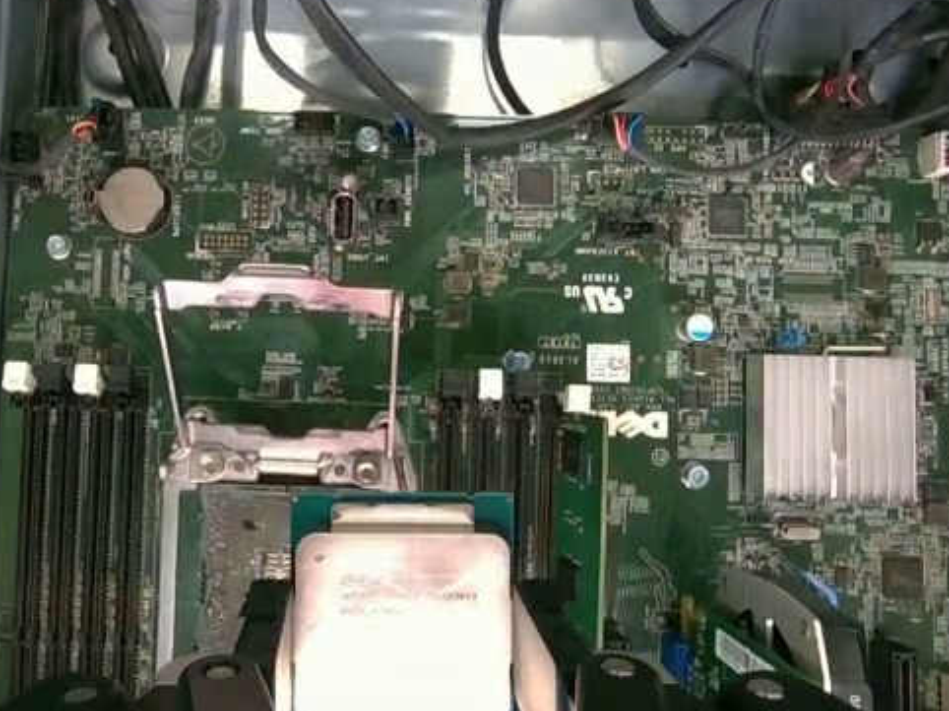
Width-wise, the heatsink at [829, 420] comes in at 0.05 m.
